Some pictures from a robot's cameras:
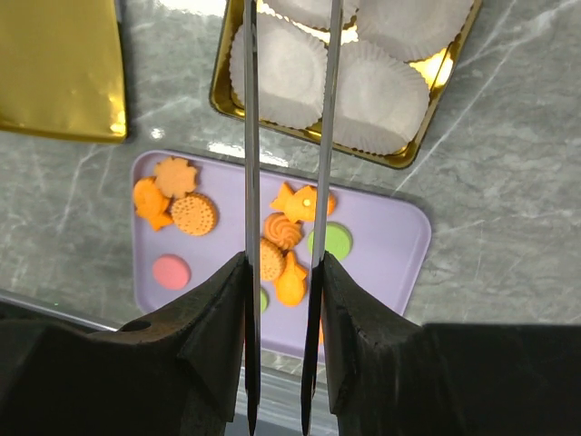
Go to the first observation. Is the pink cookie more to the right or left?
Left.

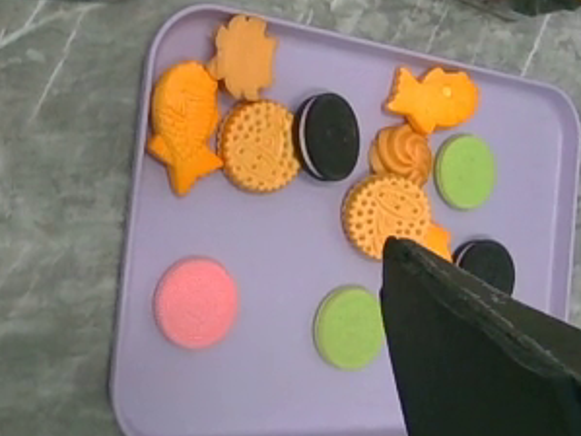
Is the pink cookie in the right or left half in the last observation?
Left.

